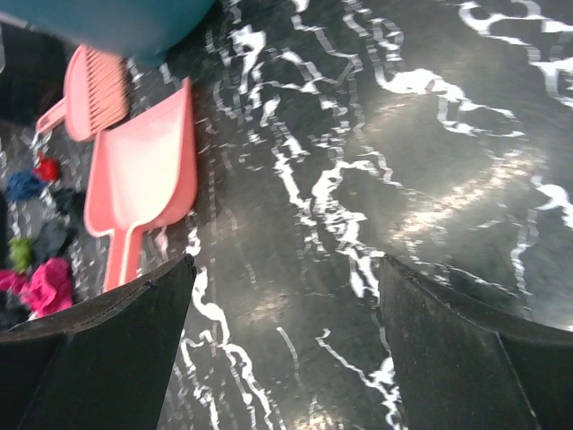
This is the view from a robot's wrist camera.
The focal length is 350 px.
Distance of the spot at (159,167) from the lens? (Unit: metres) 0.331
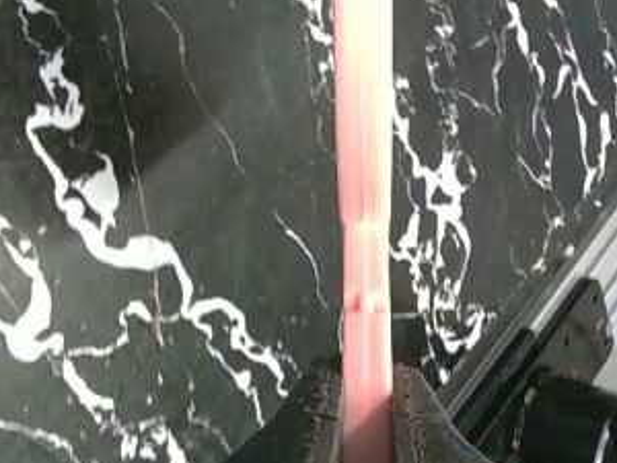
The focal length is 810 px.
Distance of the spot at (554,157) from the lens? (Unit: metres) 0.463
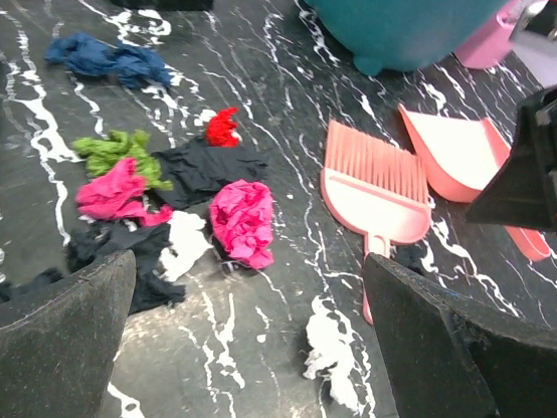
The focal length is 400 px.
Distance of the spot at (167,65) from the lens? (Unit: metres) 0.360
